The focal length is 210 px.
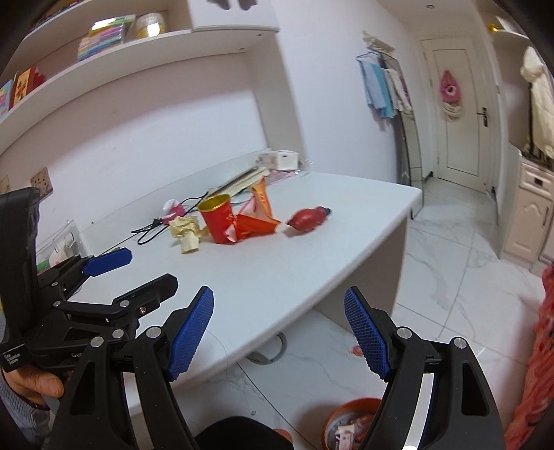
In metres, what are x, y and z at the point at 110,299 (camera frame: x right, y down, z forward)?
(-0.327, 0.128, 0.313)

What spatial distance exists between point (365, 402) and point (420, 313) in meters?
0.640

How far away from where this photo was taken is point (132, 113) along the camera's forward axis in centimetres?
48.4

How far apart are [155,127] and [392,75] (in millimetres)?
1570

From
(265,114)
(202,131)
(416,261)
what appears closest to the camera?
(202,131)

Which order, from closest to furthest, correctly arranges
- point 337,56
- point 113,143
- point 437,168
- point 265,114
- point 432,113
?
point 113,143
point 265,114
point 337,56
point 432,113
point 437,168

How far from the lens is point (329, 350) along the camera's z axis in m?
0.850

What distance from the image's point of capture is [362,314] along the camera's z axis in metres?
0.087

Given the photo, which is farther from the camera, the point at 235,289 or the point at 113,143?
the point at 113,143

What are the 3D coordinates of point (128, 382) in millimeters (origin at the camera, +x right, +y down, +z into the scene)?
(-163, 163, 150)

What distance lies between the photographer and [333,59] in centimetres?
88.1

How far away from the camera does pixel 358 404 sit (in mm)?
471

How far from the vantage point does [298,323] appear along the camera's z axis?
1.031m

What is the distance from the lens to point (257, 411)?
64.7 centimetres

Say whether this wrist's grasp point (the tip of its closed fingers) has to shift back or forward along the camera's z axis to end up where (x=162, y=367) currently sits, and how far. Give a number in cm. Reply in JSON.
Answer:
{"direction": "back", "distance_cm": 7.5}

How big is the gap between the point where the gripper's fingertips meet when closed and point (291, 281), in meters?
0.146

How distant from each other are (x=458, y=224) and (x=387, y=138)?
0.972m

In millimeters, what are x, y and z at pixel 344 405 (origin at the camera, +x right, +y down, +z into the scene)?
(187, 466, 424)

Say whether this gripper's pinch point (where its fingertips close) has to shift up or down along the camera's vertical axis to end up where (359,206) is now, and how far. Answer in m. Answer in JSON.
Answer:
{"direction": "up", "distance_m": 0.096}

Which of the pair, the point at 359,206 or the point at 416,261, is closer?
the point at 359,206

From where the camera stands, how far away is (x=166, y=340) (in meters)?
0.067

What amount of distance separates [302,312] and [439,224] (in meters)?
1.832

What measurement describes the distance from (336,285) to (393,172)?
1.704 metres

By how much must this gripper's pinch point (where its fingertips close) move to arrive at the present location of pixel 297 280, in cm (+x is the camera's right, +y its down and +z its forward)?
(2.7, 2.2, 14.2)

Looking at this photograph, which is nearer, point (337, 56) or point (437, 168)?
point (337, 56)

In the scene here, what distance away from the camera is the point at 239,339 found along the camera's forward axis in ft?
0.683

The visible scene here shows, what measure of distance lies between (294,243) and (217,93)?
2.111 ft
